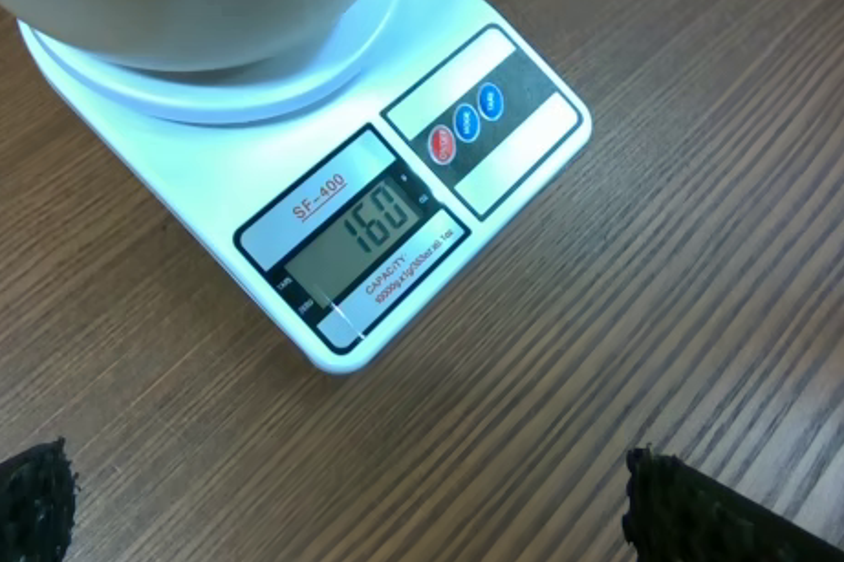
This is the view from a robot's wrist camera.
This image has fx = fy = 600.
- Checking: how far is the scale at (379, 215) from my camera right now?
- approx. 21.2 centimetres
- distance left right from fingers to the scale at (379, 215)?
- 0.6 centimetres right
